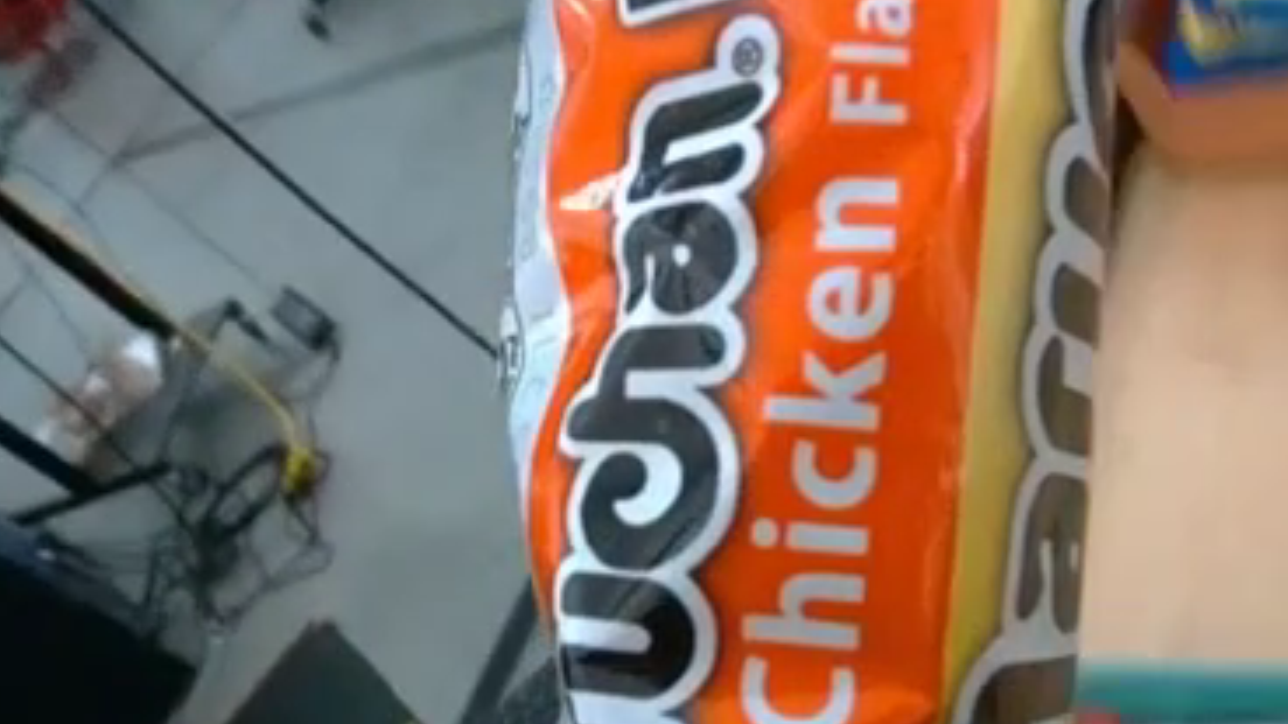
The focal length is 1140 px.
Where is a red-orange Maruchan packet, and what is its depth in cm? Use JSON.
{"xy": [820, 103], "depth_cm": 6.6}
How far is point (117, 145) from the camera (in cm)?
429.1
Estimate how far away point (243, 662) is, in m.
2.167
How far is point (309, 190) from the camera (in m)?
3.294
